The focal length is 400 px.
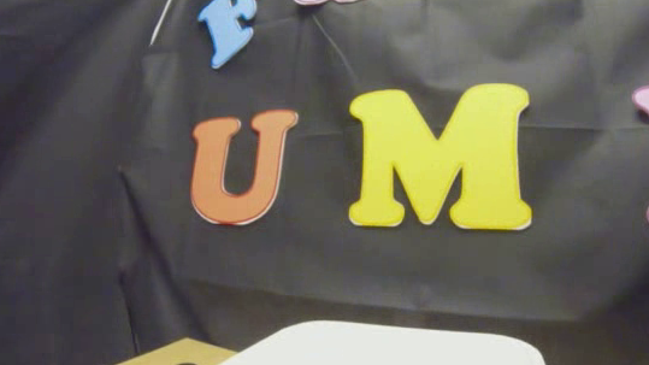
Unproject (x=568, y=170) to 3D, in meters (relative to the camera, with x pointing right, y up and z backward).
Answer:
(0.413, 0.038, -0.565)

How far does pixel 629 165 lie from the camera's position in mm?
502

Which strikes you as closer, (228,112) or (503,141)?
(503,141)

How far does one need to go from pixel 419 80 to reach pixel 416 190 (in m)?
0.257

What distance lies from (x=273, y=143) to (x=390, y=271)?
42.3cm

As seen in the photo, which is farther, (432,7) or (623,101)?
(432,7)

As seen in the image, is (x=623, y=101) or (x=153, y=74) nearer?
(x=623, y=101)

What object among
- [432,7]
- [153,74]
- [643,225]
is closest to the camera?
[643,225]

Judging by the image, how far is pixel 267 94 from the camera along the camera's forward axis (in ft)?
3.069

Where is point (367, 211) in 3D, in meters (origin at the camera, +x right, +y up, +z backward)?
(0.086, -0.065, -0.763)

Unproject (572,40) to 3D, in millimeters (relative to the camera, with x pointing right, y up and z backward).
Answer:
(460, 343, -594)

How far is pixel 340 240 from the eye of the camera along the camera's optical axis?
2.576 ft

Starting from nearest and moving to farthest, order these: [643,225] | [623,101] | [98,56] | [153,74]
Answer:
[643,225] → [623,101] → [98,56] → [153,74]

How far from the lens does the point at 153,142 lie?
1085mm

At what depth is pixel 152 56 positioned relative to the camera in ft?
3.901

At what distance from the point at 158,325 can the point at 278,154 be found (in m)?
0.676

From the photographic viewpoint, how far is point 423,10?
766 mm

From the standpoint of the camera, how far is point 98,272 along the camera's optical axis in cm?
98.4

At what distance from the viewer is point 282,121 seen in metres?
0.891

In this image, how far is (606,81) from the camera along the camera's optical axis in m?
0.549

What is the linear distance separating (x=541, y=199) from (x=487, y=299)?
225 mm

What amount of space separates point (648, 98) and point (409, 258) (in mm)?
579

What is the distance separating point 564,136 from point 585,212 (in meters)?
0.158
